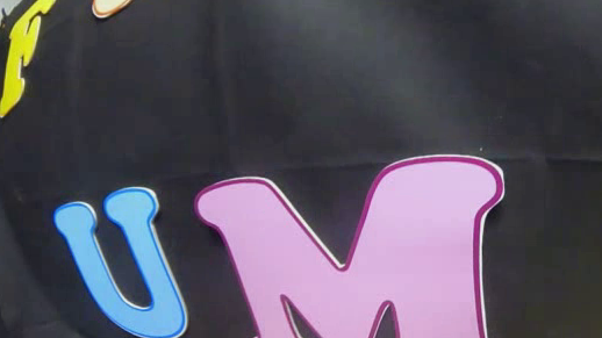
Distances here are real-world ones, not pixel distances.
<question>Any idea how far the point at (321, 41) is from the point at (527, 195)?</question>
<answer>about 267 mm</answer>
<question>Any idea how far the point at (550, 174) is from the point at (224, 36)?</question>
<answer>about 391 mm</answer>
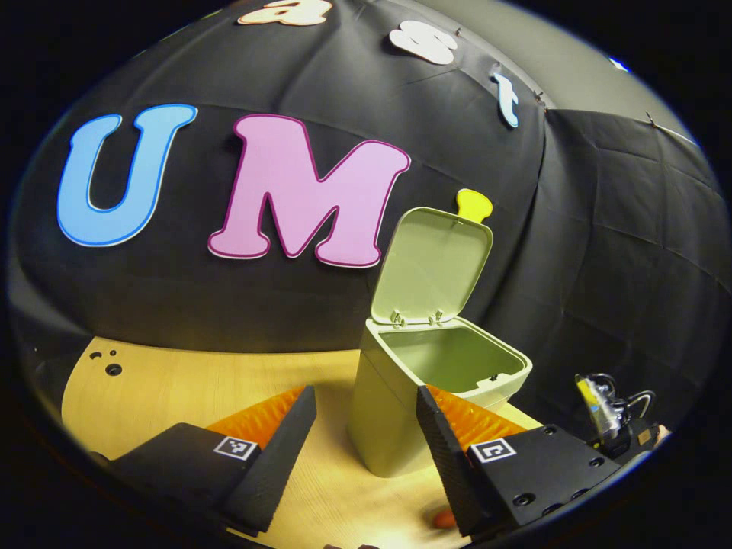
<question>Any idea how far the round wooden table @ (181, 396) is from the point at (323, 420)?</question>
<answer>about 315 mm</answer>
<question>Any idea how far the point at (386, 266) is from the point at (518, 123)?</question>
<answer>about 793 mm</answer>
